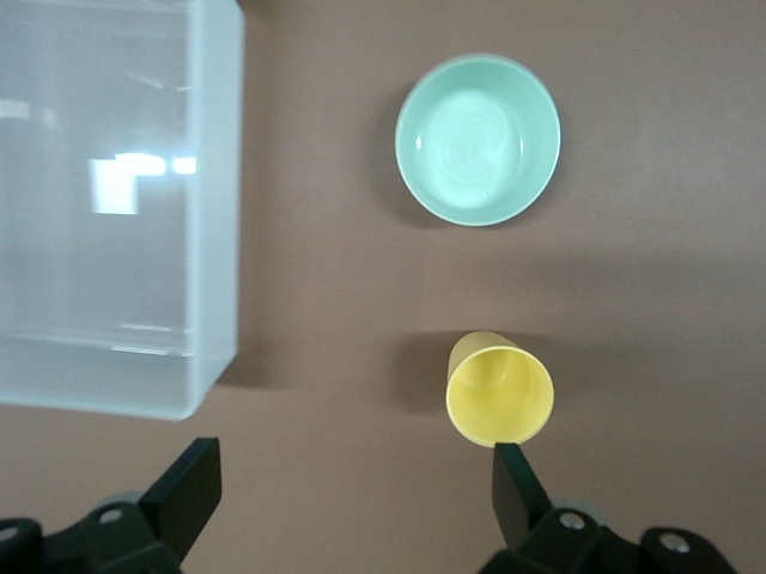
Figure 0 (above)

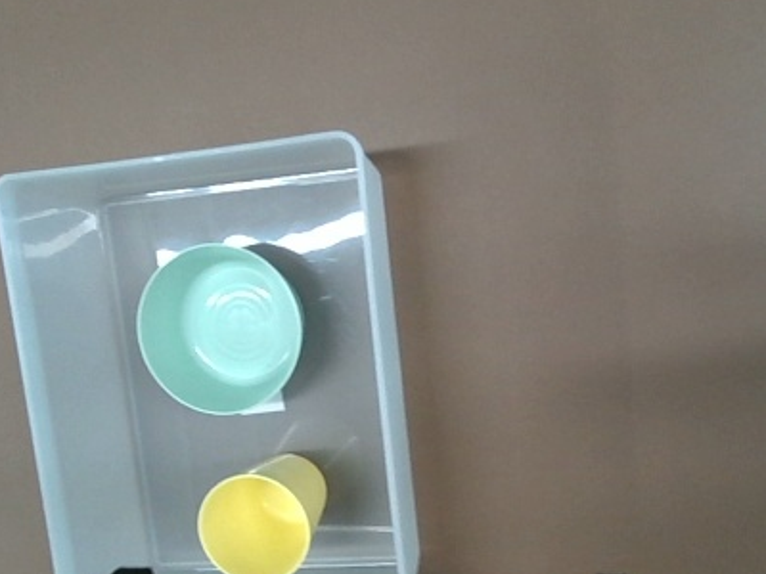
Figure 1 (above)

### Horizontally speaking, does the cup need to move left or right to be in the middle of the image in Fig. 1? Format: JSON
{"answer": "right"}

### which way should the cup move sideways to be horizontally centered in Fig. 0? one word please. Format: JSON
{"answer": "left"}

